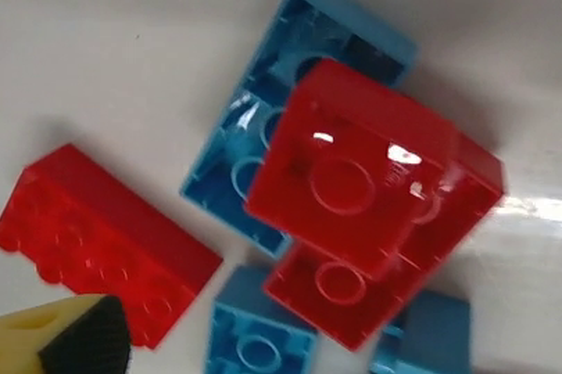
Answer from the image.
Would the red lego seen at (92, 237) get closer to the centre if the camera's view shifted right?
Answer:
no
If we keep only the pixel columns to the right of the blue lego seen at (258, 359)'s center, is the red lego seen at (92, 237)'s center kept?
Answer:
no
